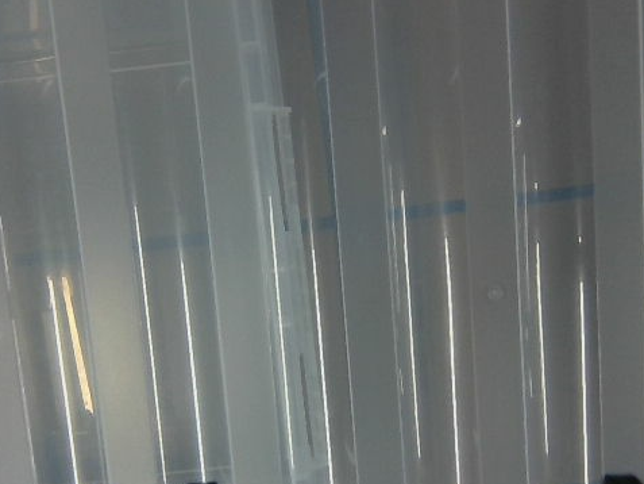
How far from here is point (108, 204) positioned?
31.8 centimetres

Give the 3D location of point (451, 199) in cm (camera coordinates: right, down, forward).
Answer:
(6.4, -2.1, 30.7)

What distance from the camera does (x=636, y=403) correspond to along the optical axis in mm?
314

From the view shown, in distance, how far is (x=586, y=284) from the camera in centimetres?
30.9

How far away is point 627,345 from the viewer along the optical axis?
311 mm

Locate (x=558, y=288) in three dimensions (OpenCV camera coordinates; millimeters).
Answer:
(119, 23, 309)

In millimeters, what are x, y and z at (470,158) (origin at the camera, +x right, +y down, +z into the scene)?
(73, -41, 305)

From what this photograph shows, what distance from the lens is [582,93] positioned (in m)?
0.301

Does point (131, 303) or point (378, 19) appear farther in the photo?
point (131, 303)

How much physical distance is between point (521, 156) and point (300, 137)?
109 mm

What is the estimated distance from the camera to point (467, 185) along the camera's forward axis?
306mm

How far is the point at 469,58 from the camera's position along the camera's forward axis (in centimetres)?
30.1

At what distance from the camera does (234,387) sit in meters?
0.325

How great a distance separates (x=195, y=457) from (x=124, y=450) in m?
0.037

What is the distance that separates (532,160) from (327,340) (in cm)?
13.5

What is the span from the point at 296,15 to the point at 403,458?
0.227 metres

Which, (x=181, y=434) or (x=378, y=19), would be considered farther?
(x=181, y=434)

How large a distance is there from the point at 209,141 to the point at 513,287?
167mm

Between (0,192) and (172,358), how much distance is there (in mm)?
118

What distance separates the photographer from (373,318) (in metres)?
0.313
